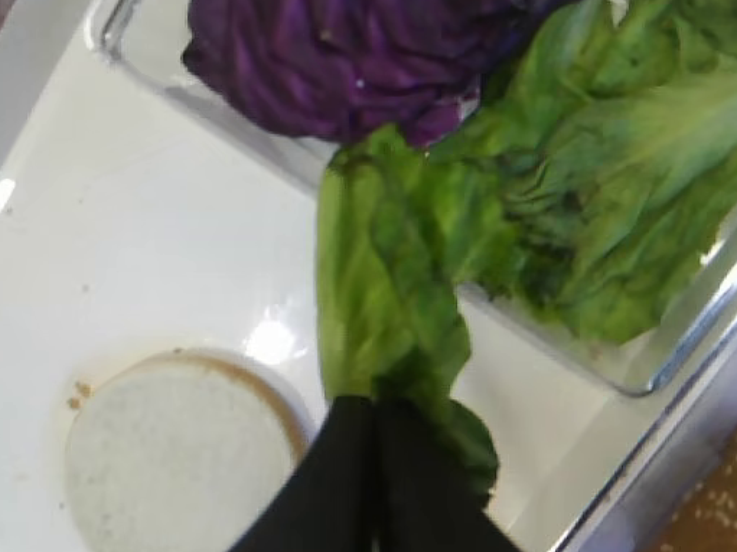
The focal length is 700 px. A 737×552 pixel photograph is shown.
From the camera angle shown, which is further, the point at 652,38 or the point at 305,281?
the point at 305,281

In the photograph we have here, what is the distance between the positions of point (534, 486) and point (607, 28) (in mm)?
157

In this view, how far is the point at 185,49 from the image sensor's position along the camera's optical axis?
23.5cm

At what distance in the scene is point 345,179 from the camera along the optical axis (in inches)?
4.46

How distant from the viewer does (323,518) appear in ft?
0.268

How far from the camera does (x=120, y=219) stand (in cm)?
26.6

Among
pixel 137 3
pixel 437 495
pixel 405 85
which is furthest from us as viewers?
pixel 137 3

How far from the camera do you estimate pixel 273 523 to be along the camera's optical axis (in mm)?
80

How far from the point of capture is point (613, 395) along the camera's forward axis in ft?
0.802

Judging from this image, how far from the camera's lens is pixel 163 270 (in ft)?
0.869

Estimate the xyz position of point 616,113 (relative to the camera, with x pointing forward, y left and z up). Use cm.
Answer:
(20.8, -7.4, 4.9)

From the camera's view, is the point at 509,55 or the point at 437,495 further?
the point at 509,55

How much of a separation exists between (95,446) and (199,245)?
0.083 meters

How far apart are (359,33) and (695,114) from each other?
10.1 cm

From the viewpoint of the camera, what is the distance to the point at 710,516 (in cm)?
19.5

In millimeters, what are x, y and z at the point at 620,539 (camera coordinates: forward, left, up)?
(234, -83, -86)

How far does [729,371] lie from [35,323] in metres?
0.252

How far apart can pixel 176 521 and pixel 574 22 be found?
0.716 ft

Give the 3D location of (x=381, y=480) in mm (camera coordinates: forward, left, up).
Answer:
(98, -2, -28)

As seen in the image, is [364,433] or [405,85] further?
[405,85]

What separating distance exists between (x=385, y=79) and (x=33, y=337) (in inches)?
6.87

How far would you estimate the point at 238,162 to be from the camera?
0.840 ft

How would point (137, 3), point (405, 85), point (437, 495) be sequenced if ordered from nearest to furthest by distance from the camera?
point (437, 495)
point (405, 85)
point (137, 3)
